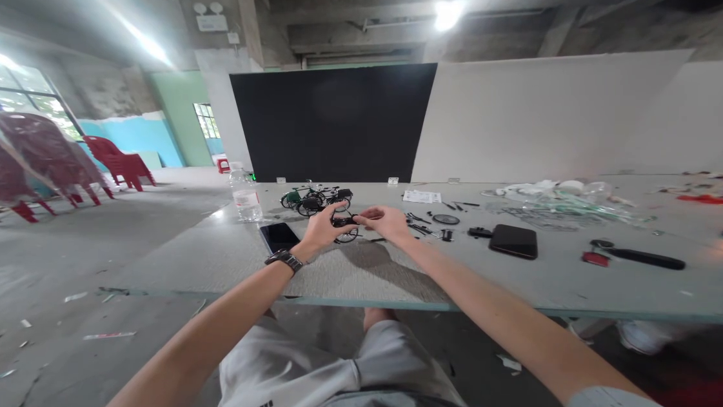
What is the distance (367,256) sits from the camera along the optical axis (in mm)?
422

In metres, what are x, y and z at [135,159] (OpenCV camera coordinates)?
(-3.775, -0.989, 2.735)

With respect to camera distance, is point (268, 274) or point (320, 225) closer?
point (268, 274)

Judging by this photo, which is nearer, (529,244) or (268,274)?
(268,274)

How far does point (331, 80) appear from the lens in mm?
777

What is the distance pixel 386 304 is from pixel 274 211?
0.479 metres

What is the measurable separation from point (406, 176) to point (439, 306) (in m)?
0.819

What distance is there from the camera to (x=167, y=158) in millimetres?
4854

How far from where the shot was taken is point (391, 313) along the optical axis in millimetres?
715

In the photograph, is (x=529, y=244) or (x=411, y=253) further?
(x=529, y=244)

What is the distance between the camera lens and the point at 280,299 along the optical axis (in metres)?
0.298

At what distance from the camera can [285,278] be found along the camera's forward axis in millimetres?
300

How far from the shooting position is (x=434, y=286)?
357mm

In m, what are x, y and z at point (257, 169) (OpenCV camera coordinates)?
(-0.529, -0.230, 0.950)

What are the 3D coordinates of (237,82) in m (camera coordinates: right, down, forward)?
(-0.493, -0.637, 0.744)

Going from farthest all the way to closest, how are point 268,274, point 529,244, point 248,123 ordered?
point 248,123 → point 529,244 → point 268,274

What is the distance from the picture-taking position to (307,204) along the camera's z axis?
1.846ft

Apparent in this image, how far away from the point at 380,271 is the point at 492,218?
1.529 feet

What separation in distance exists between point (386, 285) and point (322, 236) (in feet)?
0.518

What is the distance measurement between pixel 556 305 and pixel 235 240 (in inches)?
24.07

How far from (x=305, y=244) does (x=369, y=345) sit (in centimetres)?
40.1

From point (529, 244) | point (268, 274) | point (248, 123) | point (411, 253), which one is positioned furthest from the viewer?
point (248, 123)

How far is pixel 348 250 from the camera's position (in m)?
0.438
